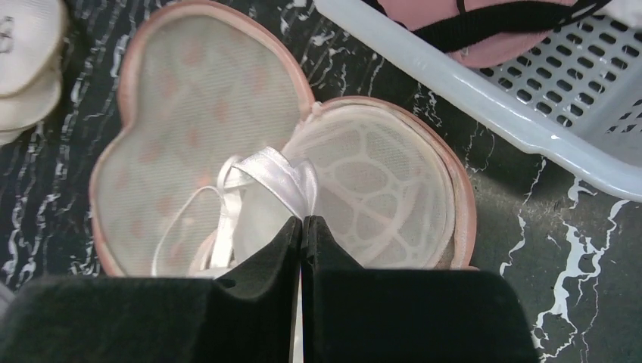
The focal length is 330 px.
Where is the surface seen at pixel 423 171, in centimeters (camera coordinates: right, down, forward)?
(7.4, -1.0, 23.7)

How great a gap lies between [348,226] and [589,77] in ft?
0.66

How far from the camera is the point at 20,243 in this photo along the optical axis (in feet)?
1.45

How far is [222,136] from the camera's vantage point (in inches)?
12.91

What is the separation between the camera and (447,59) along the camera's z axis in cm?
16.0

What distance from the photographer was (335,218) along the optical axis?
280 mm

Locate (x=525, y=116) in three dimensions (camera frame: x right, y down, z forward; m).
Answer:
(0.091, -0.030, 0.145)

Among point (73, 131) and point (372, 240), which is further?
point (73, 131)

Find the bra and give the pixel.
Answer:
(265, 178)

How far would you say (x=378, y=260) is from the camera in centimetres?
26.3

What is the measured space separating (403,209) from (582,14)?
16.1cm

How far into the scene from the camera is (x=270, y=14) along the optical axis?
318 mm

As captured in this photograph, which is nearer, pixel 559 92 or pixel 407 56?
pixel 407 56

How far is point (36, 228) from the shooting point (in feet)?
1.41

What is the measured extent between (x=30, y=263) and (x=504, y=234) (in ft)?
1.83

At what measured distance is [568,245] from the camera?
0.23 meters

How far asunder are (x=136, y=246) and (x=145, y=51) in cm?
20.4
